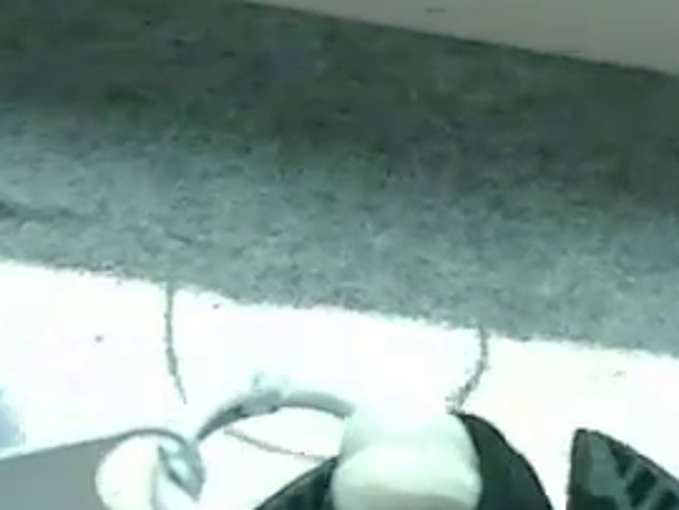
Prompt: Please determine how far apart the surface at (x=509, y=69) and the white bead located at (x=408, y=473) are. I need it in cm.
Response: It comes to 33.7cm.

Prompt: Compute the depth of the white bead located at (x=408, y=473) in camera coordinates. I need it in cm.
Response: It's about 11.0cm away.

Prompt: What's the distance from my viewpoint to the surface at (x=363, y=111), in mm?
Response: The camera is 407mm from the surface at (x=363, y=111).

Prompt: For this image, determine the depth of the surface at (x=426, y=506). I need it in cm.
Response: It's about 10.9cm away.

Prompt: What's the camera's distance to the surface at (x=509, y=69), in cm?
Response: About 42.9cm.

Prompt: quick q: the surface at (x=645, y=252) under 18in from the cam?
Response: Yep

